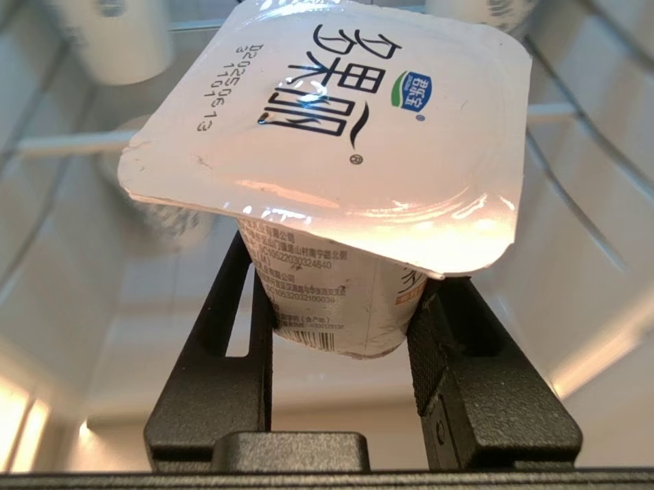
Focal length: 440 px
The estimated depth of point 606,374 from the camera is 9.0 inches.
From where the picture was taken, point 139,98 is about 11.3 inches away.
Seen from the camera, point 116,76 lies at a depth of 9.9 inches.
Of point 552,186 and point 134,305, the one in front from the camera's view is point 552,186.
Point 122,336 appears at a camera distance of 12.6 inches.
